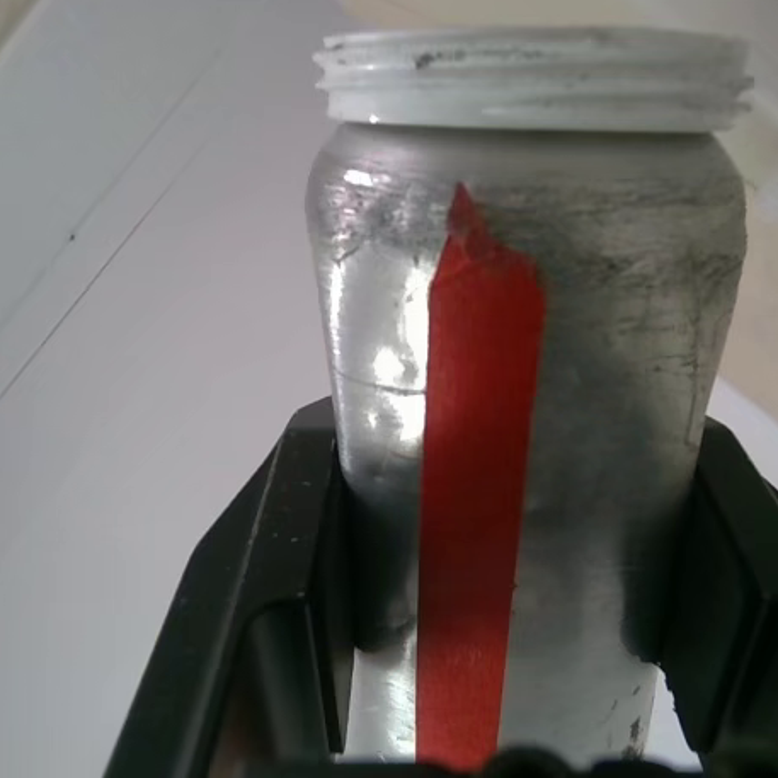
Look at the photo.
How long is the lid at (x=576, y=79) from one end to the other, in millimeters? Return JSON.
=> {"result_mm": 39}
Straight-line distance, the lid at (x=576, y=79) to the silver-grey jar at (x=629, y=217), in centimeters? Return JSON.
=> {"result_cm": 1.2}
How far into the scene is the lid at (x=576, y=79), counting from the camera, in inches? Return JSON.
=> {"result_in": 2.2}
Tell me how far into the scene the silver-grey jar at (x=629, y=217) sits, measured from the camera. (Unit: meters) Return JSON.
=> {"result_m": 0.057}
